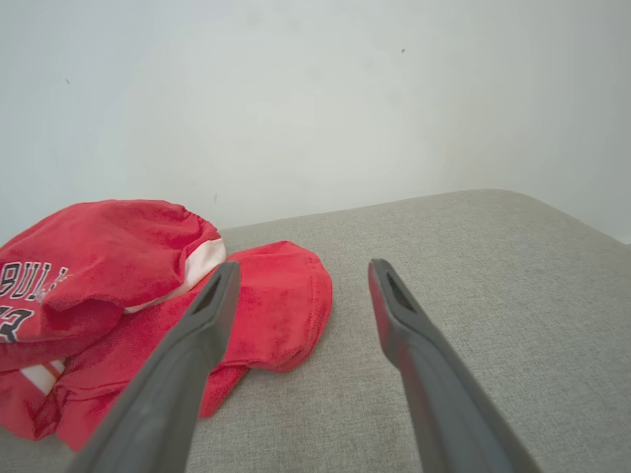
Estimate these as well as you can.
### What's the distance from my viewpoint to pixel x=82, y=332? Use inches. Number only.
7

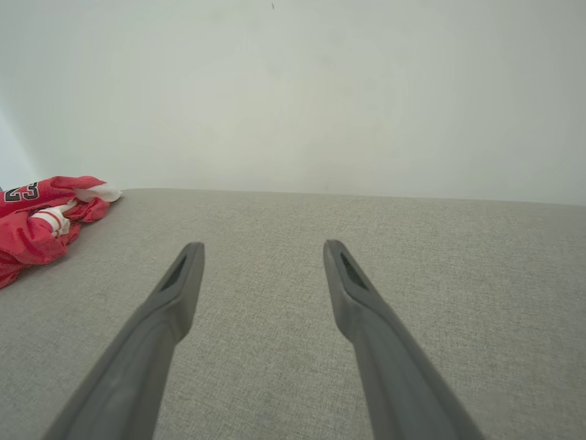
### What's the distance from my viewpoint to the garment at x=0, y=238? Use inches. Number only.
11

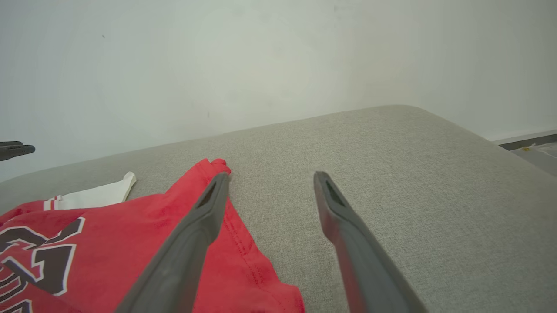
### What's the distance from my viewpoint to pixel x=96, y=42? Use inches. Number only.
20

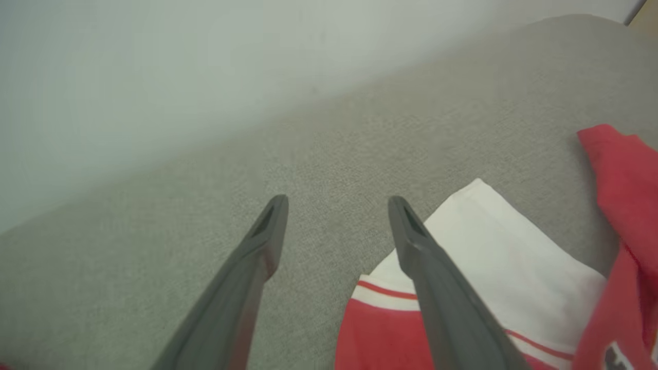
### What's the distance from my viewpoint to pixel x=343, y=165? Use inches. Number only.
9

